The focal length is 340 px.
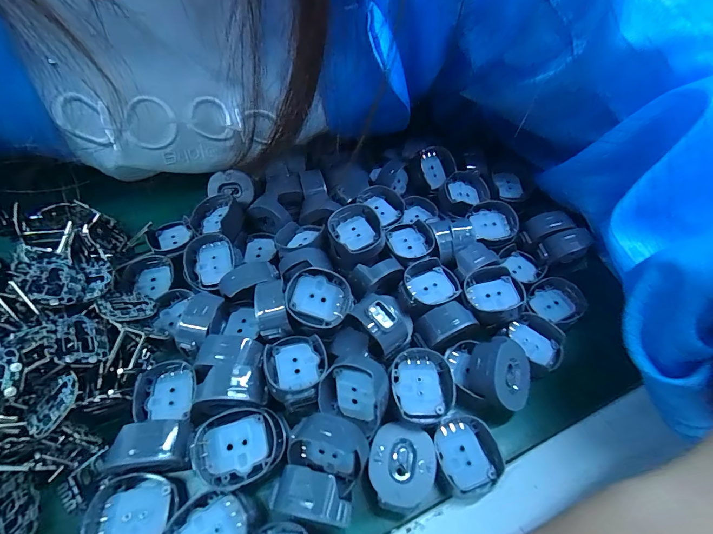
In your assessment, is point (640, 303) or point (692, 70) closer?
point (640, 303)

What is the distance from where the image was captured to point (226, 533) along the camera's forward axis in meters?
0.121

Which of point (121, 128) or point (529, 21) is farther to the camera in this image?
point (121, 128)

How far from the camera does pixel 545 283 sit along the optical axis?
0.186 metres

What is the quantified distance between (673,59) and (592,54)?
30mm

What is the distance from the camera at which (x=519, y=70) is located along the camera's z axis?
0.582 feet

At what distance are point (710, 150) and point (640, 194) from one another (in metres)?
0.030

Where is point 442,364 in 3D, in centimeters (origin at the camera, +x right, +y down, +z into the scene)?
(3.5, 4.0, 14.2)

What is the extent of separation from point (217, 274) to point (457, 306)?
4.64 inches

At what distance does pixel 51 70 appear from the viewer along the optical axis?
15.4 centimetres

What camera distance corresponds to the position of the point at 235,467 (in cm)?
12.5

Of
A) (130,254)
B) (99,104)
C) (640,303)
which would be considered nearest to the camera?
(640,303)

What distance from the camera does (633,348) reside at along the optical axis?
0.385ft

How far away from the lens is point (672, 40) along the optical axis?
0.139m

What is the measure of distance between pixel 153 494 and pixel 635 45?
0.257 meters

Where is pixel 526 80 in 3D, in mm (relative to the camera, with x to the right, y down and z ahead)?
(88, -96, 177)

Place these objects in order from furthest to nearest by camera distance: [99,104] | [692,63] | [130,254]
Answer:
[130,254]
[99,104]
[692,63]

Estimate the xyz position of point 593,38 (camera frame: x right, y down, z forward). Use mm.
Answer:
(101, -97, 147)

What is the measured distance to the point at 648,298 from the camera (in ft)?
0.366

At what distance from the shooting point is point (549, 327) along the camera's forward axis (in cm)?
16.9

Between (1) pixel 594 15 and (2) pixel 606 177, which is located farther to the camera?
(2) pixel 606 177

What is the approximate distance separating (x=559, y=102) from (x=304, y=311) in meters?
0.162

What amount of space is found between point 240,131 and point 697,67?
0.712 ft
